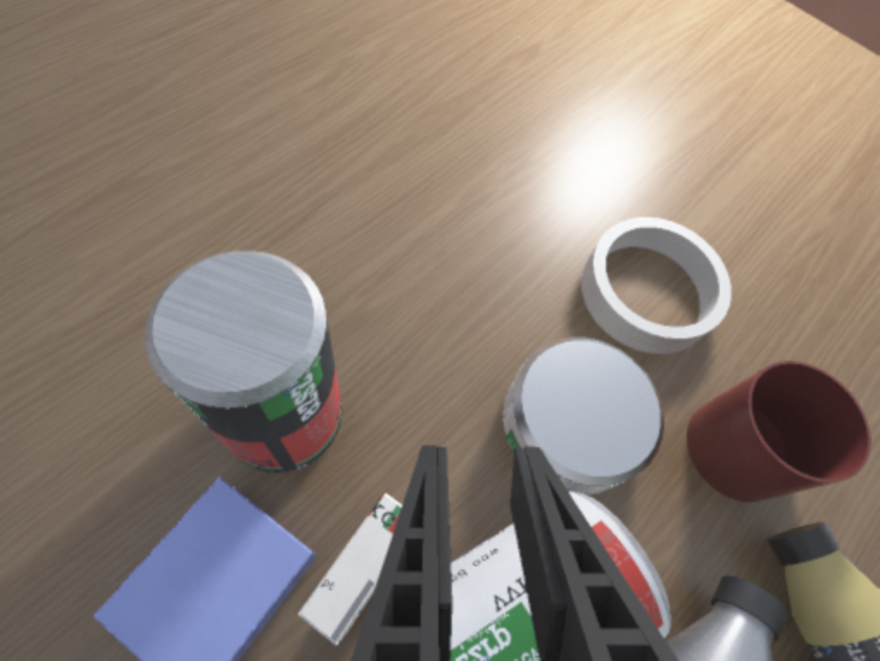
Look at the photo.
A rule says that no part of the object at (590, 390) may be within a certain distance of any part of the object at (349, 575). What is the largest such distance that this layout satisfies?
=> 75 mm
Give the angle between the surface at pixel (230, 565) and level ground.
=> 0 degrees
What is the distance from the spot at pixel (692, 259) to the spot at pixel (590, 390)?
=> 144 mm
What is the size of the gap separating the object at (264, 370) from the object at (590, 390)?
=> 93 mm
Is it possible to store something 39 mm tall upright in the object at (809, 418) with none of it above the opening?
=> yes
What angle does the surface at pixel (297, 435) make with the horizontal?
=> 90 degrees
